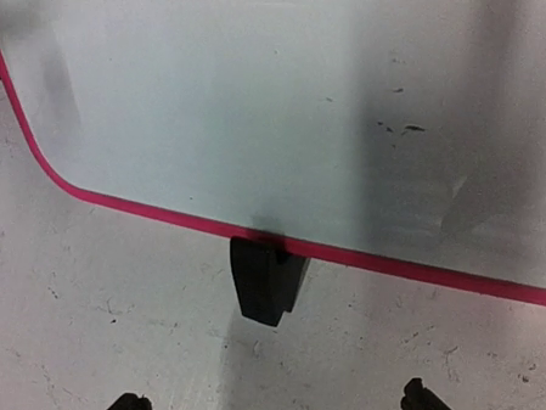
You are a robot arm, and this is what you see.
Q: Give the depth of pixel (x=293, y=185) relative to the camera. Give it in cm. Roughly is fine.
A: Approximately 11 centimetres
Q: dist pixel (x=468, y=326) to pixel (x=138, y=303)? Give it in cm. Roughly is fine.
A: Approximately 13 centimetres
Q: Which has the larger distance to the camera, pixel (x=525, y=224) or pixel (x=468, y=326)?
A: Pixel (x=468, y=326)
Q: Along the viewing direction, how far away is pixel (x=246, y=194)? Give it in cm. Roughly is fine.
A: Approximately 12 centimetres
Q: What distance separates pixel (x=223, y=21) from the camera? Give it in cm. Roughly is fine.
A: Approximately 8 centimetres
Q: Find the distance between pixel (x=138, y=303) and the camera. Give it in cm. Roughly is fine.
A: Approximately 17 centimetres
